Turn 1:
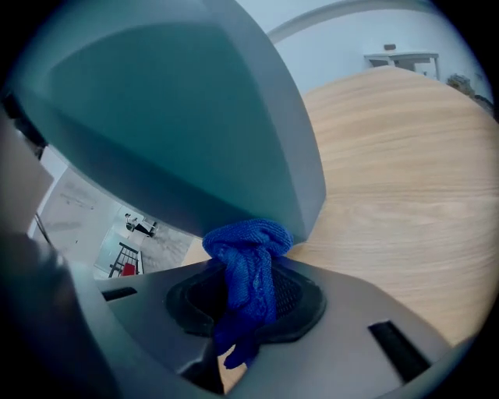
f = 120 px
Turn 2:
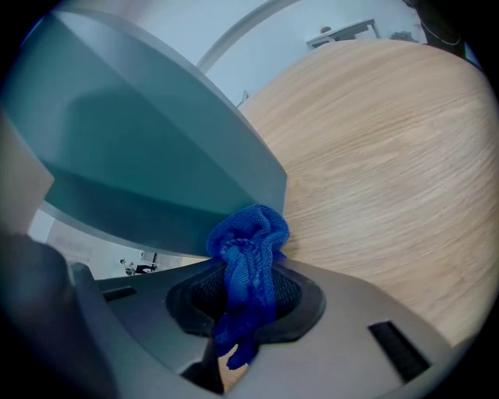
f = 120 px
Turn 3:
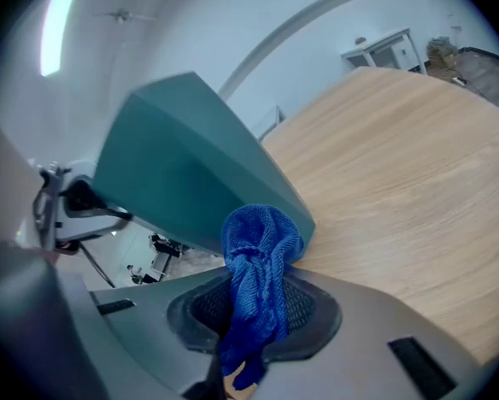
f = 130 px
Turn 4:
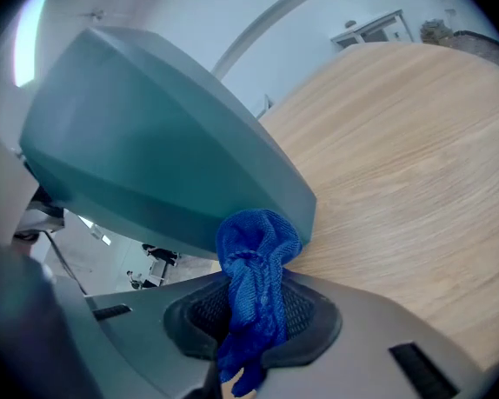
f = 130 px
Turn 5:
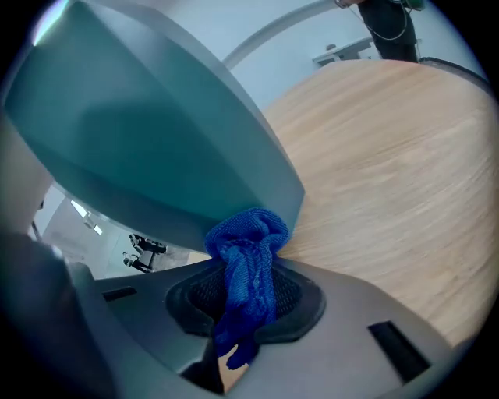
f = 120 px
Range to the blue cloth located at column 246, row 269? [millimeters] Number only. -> 75
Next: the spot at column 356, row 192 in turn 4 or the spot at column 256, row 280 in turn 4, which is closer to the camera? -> spot at column 256, row 280 in turn 4
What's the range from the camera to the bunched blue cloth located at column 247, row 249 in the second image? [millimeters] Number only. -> 85
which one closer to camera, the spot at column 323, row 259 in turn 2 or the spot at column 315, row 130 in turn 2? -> spot at column 323, row 259 in turn 2
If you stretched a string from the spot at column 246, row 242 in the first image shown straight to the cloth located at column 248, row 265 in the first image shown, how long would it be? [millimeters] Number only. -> 18
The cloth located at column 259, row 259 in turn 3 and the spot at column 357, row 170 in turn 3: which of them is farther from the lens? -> spot at column 357, row 170 in turn 3
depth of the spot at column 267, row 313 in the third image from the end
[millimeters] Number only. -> 66
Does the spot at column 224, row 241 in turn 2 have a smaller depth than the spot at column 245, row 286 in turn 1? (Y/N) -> N
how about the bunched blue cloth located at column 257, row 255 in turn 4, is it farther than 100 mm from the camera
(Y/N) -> N
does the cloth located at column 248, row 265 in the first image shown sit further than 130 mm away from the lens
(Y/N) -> N
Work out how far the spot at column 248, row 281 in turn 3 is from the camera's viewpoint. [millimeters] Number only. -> 74
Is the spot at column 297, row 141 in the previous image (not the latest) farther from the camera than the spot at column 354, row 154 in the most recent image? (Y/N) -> Y
